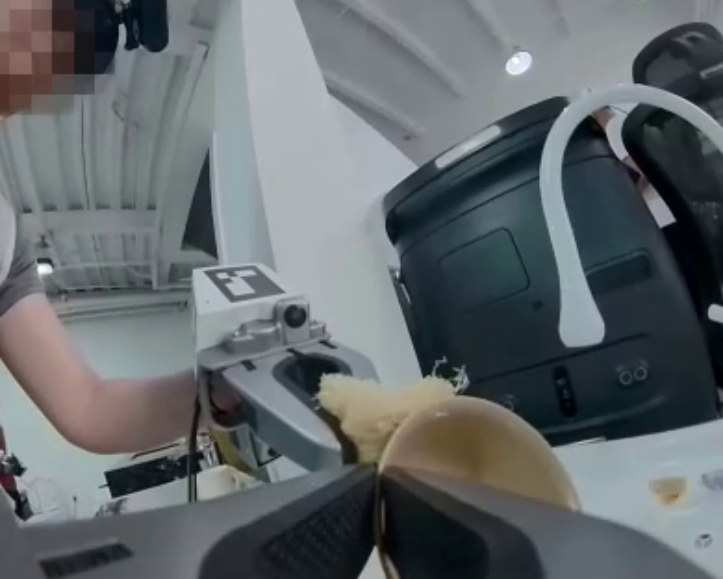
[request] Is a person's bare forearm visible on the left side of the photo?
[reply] Yes, it is visible.
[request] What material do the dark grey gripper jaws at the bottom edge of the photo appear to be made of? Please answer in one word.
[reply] Plastic
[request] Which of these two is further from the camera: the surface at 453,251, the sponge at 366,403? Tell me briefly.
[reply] Farther: the surface at 453,251
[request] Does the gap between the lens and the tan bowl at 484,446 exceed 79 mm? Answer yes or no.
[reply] yes
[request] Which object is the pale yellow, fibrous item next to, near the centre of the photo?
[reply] The pale yellow, fibrous item is next to the tan bowl.
